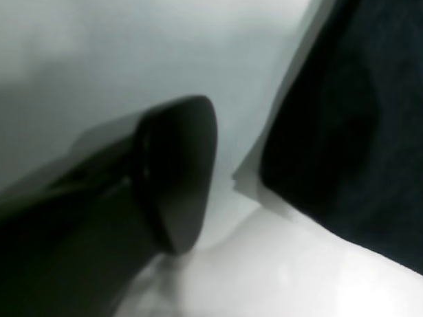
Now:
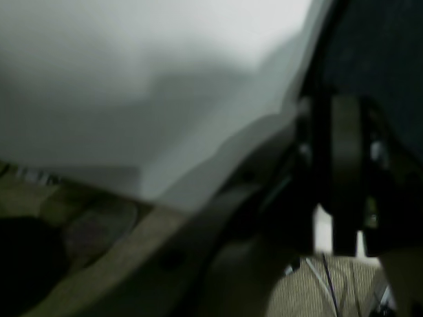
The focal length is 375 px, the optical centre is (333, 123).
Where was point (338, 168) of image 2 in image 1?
moved
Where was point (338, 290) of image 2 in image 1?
out of view
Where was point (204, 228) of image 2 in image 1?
on the gripper
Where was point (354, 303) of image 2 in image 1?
out of view
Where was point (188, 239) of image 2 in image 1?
on the gripper
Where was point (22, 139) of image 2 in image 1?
out of view
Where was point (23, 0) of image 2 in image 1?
out of view
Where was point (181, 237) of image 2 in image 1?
on the gripper
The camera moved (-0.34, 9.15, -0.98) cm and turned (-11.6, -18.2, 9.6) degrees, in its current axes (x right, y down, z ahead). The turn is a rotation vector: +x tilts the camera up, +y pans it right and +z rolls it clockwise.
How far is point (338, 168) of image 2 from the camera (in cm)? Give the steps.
In image 1: it moved, so can't triangulate
Depth ≈ 9.6 cm
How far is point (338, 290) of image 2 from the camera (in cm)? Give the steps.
In image 1: out of view, so can't triangulate
Depth ≈ 88.8 cm
